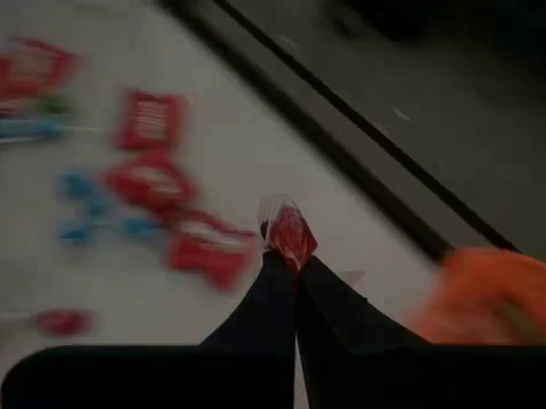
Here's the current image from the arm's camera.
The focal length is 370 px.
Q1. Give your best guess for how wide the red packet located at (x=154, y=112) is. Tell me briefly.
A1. Close to 62 millimetres.

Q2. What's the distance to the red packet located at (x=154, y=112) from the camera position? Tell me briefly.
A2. It's 417 millimetres away.

